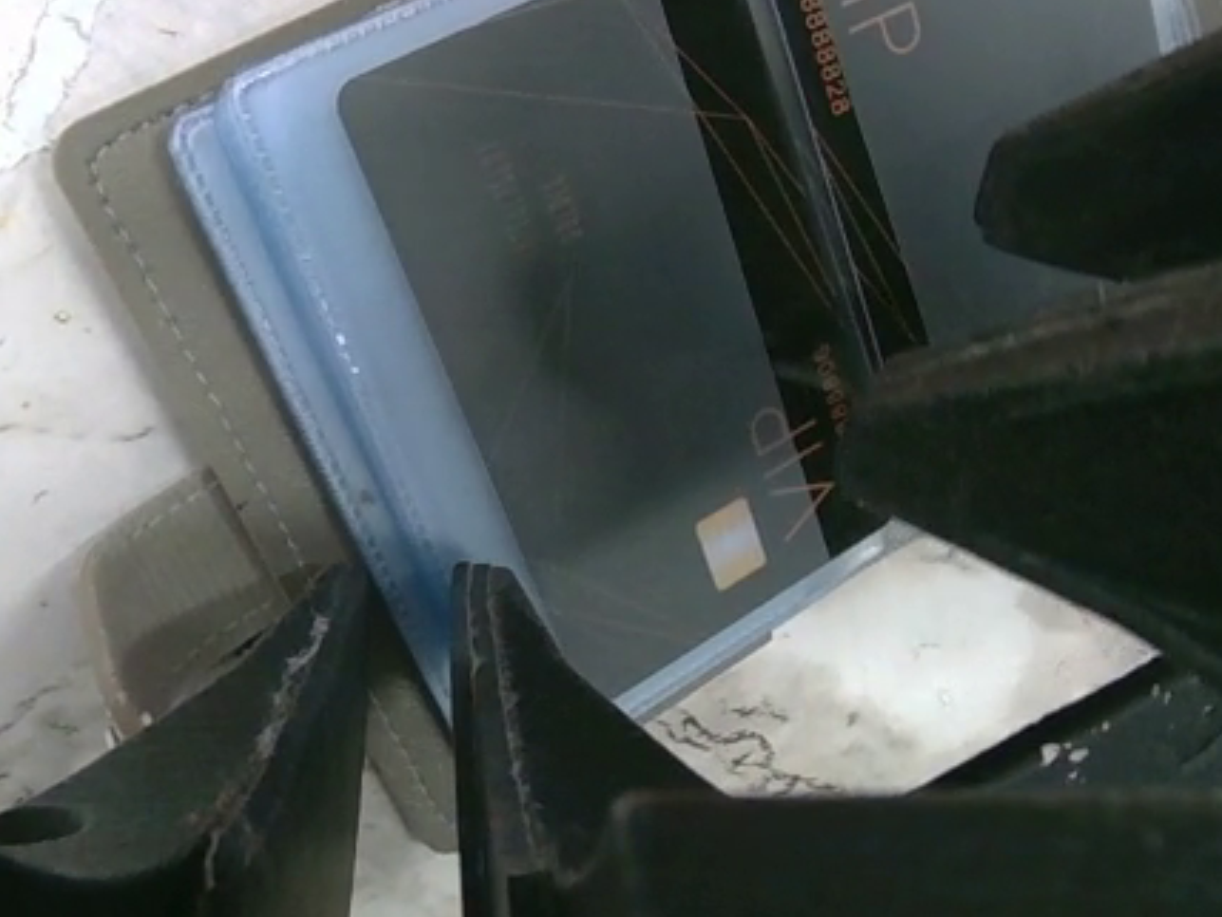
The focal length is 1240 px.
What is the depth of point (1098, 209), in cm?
13.5
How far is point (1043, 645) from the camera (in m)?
0.206
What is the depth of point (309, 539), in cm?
15.1
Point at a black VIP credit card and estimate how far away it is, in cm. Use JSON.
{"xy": [576, 152], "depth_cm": 14.5}
